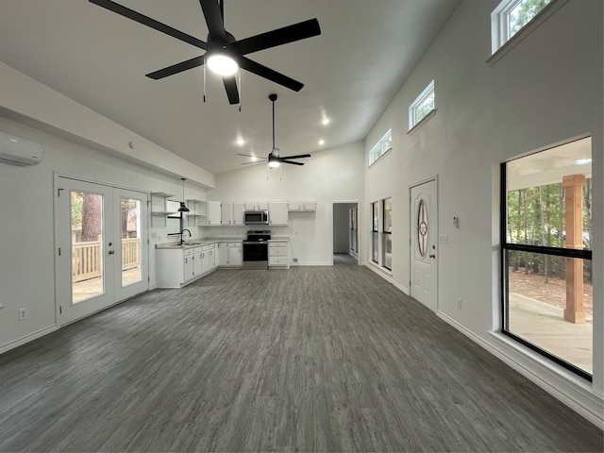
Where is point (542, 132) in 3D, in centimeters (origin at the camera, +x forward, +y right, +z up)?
(205, 193, 75)

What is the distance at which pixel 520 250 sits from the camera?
2412 mm

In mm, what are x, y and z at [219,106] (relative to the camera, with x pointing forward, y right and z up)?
(3951, -1278, 1863)

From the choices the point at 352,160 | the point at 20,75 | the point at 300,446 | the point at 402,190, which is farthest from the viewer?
the point at 352,160

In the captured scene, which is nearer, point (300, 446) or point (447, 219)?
point (300, 446)

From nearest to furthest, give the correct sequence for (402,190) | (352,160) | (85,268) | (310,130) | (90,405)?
(90,405) → (85,268) → (402,190) → (310,130) → (352,160)

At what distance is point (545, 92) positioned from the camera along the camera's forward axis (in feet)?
6.56

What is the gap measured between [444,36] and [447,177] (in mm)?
1885

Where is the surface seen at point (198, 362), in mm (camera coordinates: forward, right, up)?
(2469, -1000, -1319)

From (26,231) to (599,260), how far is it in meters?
5.29

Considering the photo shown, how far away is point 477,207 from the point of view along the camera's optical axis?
2.83 m

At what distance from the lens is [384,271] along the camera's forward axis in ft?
20.4

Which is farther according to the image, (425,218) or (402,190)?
(402,190)

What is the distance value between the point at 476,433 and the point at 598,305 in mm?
1162

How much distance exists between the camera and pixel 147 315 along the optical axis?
3.79m

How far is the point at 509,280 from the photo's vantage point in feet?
8.43

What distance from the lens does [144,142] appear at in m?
4.67

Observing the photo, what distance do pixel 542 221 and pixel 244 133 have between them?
486cm

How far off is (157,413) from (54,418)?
69 cm

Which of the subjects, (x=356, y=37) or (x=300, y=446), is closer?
(x=300, y=446)

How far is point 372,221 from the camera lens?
25.5 ft

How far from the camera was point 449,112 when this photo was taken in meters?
3.33

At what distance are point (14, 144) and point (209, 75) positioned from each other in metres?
2.16
